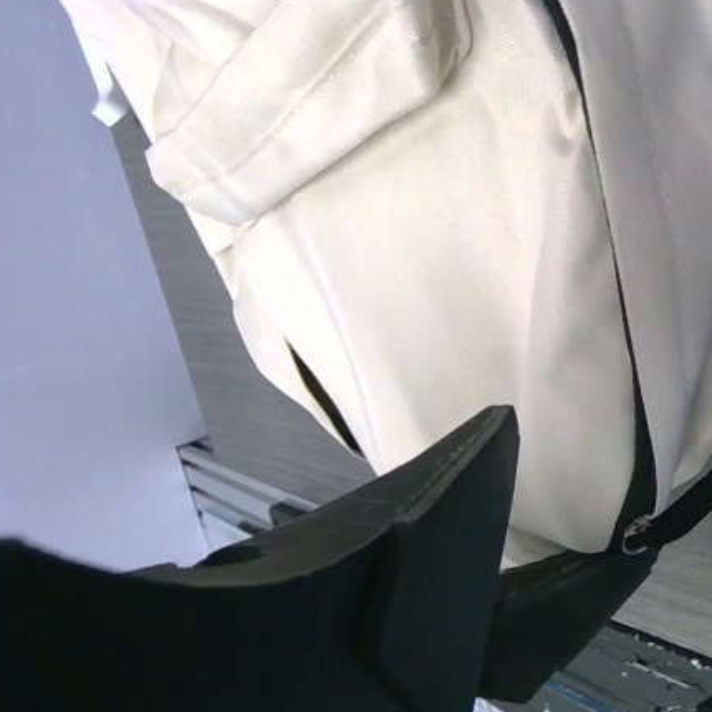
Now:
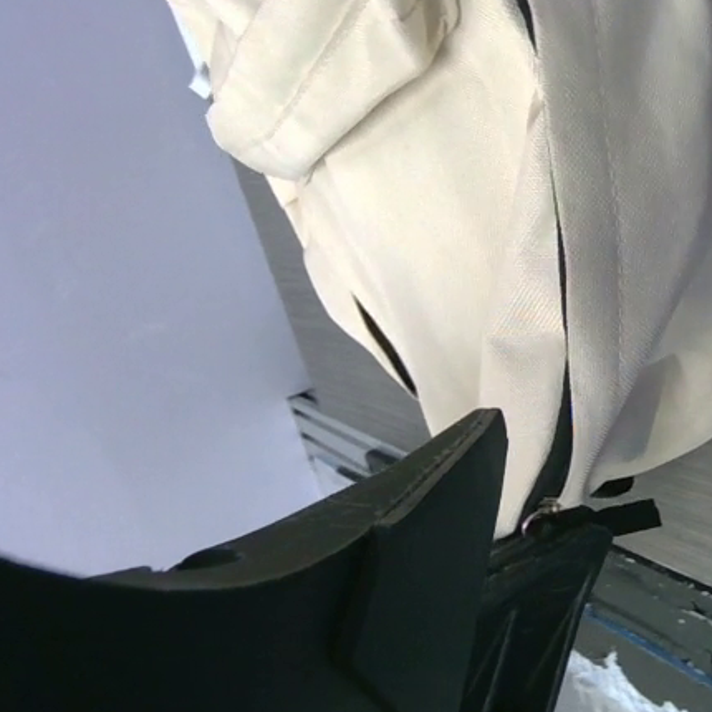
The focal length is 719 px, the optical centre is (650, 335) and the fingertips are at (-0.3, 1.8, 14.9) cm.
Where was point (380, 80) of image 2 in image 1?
[382, 106]
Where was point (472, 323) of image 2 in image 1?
[461, 362]
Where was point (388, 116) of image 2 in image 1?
[377, 148]
